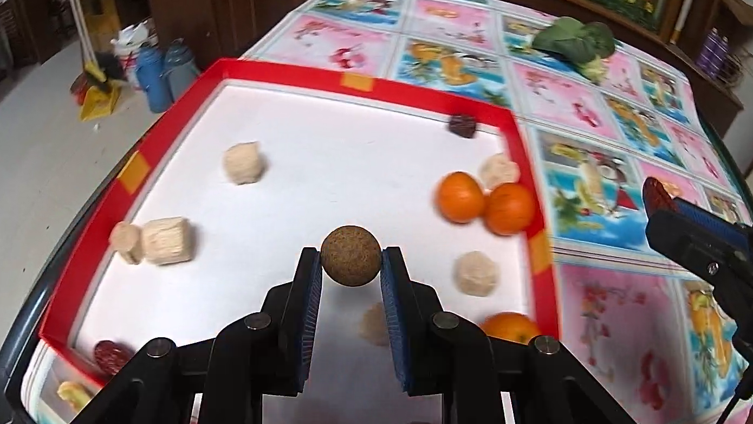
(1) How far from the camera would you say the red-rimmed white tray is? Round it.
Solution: 25 cm
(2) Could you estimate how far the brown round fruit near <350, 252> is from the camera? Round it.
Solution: 12 cm
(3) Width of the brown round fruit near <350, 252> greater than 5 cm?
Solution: No
